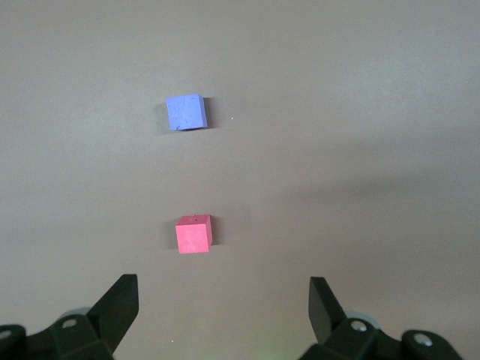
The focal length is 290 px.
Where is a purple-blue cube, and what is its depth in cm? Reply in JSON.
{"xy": [186, 112], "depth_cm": 52.8}
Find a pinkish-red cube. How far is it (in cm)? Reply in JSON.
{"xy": [193, 235], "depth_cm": 57.1}
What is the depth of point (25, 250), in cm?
64.6
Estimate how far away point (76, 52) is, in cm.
56.7
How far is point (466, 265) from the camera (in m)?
0.634
